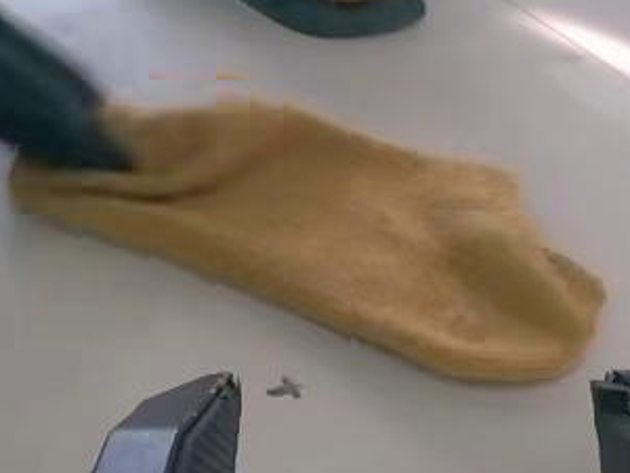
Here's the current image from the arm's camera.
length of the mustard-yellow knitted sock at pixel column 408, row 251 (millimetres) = 150
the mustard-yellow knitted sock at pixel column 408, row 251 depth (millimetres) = 241
